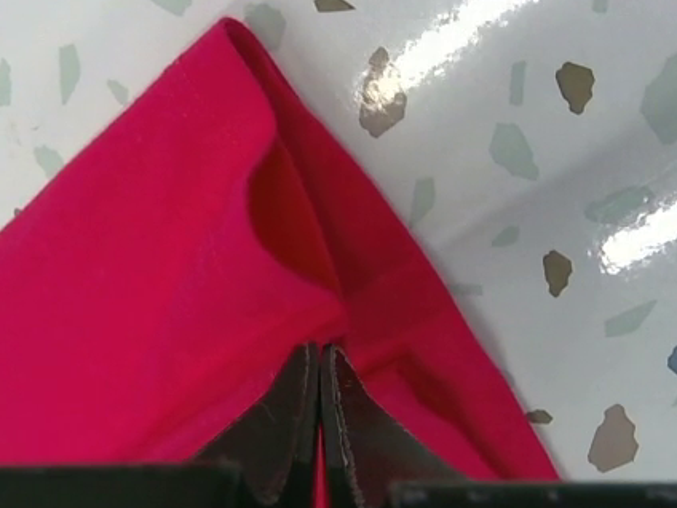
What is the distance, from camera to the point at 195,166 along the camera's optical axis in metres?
0.190

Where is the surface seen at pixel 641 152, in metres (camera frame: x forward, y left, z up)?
(0.160, -0.076, 0.025)

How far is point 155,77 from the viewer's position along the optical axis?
0.621ft

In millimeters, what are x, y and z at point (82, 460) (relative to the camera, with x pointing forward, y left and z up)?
(239, 100, -81)

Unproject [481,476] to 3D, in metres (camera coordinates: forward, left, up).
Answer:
(0.189, -0.044, -0.068)

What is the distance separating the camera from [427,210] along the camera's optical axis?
17.8 centimetres

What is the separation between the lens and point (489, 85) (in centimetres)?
16.5

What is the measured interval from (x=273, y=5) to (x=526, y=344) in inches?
4.66

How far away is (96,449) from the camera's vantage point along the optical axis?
0.770 feet

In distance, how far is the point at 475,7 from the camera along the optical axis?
161 mm

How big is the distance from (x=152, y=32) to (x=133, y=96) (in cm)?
2.0

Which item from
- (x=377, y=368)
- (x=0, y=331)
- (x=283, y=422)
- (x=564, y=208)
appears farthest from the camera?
(x=0, y=331)

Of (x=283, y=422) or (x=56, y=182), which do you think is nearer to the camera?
(x=283, y=422)

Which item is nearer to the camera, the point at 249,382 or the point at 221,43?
the point at 221,43

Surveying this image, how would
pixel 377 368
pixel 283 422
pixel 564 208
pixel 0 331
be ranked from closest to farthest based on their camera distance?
pixel 283 422, pixel 564 208, pixel 377 368, pixel 0 331

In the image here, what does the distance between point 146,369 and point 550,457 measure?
0.448 feet

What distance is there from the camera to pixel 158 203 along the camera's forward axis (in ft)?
0.650

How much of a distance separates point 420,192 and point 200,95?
6.9 centimetres

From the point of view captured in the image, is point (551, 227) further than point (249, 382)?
No

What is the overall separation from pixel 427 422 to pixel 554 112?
95 millimetres

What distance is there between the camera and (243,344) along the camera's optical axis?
0.200m

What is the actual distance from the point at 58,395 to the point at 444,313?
150 mm

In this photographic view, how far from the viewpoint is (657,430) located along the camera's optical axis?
0.584 ft
